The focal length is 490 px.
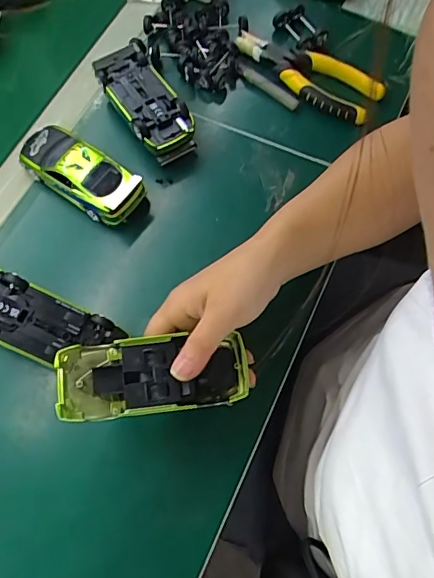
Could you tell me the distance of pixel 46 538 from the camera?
0.370m

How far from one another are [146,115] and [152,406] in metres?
0.272

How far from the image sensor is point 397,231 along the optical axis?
0.419 meters

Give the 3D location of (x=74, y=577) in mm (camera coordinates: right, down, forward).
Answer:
(-104, 211, 364)

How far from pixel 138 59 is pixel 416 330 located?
36.6 centimetres

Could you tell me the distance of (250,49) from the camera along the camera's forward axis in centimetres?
51.0

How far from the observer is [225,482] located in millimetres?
380

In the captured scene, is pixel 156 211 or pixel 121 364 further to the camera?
pixel 156 211

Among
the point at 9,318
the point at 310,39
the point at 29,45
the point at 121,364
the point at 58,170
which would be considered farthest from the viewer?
the point at 29,45

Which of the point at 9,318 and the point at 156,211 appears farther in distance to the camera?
the point at 156,211

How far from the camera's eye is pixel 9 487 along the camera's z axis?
14.91 inches

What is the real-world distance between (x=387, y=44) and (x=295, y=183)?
0.192 meters

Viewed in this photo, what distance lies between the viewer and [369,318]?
0.493 meters

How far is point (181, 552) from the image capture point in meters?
0.366

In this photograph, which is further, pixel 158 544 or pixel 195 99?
pixel 195 99

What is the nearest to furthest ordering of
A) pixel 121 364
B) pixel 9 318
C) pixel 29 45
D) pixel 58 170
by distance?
pixel 121 364
pixel 9 318
pixel 58 170
pixel 29 45

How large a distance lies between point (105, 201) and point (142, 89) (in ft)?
0.398

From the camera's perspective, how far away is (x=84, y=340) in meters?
0.398

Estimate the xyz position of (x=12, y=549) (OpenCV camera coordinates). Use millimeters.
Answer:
(-150, 191, 366)

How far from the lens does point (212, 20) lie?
0.516 metres

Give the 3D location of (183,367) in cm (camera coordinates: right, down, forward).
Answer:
(-2.3, 5.4, 33.4)

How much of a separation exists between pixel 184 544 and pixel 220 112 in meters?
0.393

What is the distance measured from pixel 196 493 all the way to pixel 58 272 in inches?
8.84
